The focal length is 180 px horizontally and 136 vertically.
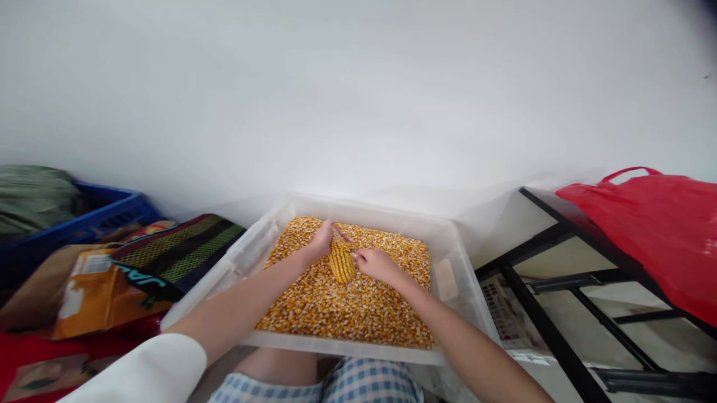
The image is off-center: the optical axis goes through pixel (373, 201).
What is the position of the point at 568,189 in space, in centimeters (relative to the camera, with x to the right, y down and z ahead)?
(34.4, -2.9, 31.3)

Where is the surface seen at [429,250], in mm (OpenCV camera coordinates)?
(184, 212, 583)

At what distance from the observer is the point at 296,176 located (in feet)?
2.780

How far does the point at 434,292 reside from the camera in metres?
0.492

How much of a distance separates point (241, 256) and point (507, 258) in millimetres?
637

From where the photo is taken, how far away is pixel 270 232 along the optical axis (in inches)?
16.62

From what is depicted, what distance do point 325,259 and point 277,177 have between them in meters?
0.587

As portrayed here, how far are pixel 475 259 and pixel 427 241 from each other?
32.0 cm

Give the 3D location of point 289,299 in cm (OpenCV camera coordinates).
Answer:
(-19.0, 29.0, 39.8)

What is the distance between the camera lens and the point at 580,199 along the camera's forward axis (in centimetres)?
29.0

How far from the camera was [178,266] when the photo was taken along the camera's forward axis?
0.440 metres

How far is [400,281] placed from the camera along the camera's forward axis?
1.026ft

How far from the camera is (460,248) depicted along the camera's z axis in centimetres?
44.5

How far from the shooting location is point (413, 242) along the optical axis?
0.591 metres

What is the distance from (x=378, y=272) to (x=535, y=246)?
0.393 metres

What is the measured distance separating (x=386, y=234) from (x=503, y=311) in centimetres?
67.4

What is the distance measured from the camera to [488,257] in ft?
2.341

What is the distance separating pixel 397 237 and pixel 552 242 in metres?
0.377
